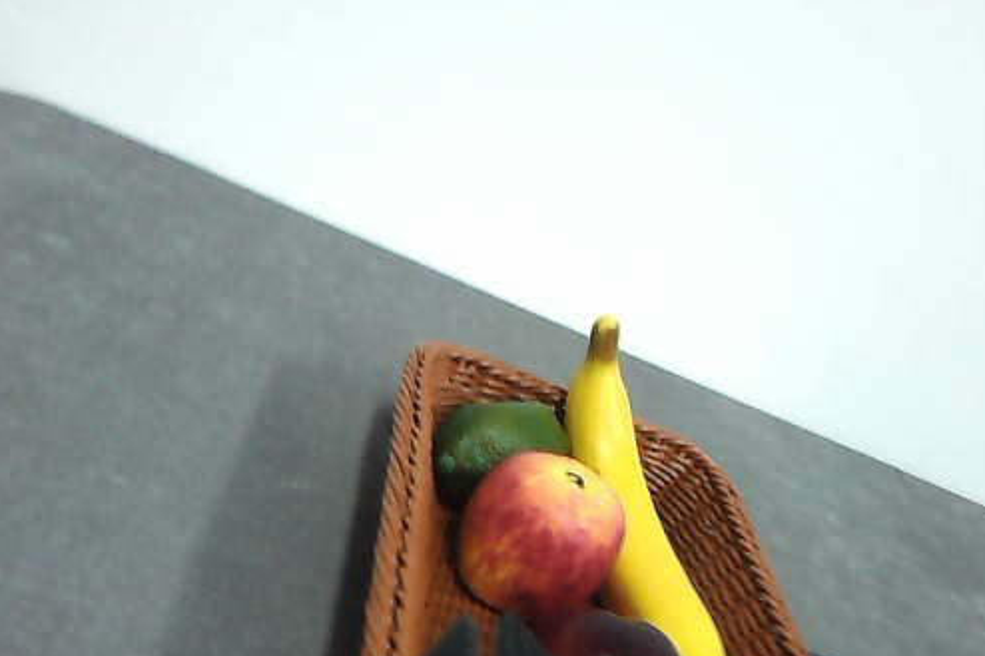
Does the basket at (413, 545) appear to the left of the jaws?
Answer: Yes.
Estimate from the photo: is the banana within 0.7 m of the gripper's fingertips in a straight line?
Answer: Yes.
